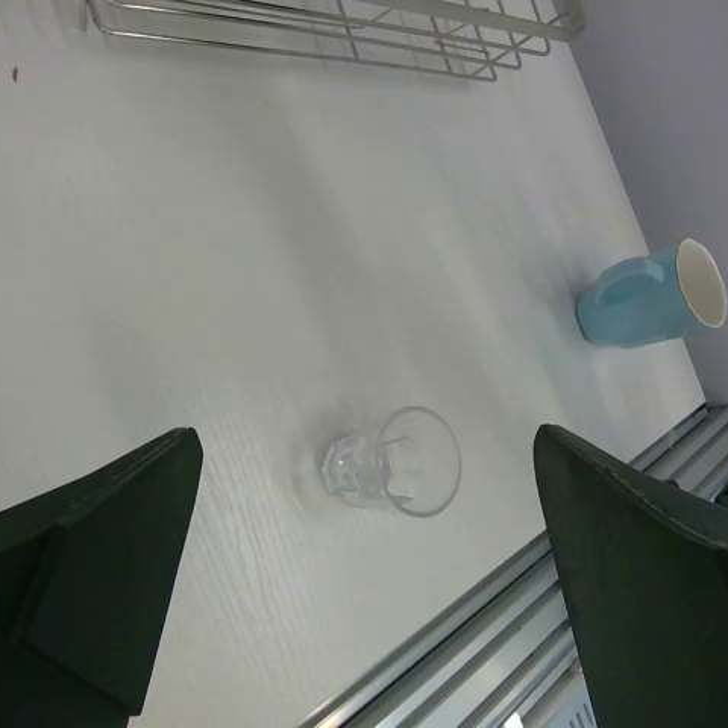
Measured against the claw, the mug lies right.
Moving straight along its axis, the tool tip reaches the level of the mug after 28.7 centimeters.
